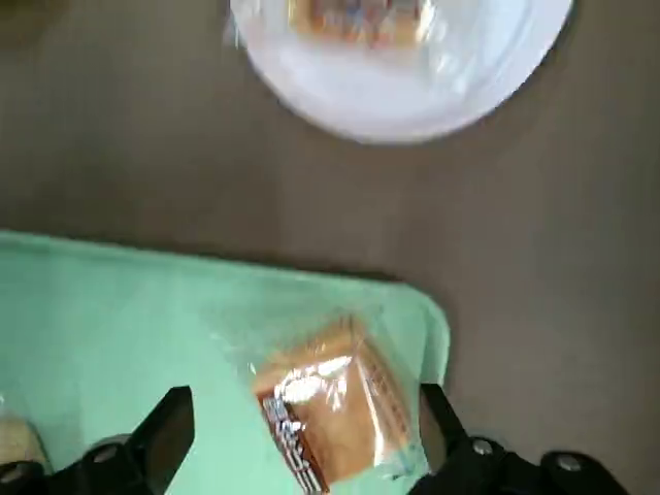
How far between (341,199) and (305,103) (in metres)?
0.059

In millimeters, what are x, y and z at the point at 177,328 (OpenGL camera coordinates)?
(-101, -52, -262)

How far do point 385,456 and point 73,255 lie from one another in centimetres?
22.8

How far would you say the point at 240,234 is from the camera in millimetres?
252

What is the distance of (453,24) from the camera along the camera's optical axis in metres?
0.221

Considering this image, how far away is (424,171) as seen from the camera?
0.238 meters

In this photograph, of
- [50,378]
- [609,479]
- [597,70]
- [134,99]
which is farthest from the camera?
[50,378]

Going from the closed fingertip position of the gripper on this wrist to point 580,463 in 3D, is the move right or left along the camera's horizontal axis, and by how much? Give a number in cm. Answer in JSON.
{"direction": "right", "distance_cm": 6.4}

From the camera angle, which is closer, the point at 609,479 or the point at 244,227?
the point at 609,479

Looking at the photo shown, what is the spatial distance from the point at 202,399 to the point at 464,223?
8.08 inches

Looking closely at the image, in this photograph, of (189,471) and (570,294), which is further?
(189,471)

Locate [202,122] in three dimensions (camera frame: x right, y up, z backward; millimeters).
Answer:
(-79, 78, -245)

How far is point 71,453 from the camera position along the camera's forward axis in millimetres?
281

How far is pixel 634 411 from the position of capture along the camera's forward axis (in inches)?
9.65

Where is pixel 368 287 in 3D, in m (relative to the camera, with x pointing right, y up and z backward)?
(0.023, -0.023, -0.244)

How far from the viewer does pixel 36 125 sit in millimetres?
255

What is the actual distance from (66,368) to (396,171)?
257 millimetres

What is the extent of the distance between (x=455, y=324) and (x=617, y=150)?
5.38 inches

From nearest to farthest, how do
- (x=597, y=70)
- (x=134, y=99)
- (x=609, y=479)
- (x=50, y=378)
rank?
(x=609, y=479) → (x=597, y=70) → (x=134, y=99) → (x=50, y=378)

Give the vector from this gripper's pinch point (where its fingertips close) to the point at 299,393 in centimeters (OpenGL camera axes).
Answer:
(-0.8, -2.1, -5.4)

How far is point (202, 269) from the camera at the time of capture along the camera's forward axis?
0.834 feet

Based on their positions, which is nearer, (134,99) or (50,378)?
(134,99)

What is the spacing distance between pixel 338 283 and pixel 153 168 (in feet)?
0.452

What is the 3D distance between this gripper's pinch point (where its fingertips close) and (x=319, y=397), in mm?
57

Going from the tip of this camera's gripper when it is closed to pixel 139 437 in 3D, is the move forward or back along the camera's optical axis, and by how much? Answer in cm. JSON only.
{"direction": "back", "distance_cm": 4.7}

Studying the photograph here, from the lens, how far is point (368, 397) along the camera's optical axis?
0.204m

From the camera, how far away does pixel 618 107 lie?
223mm
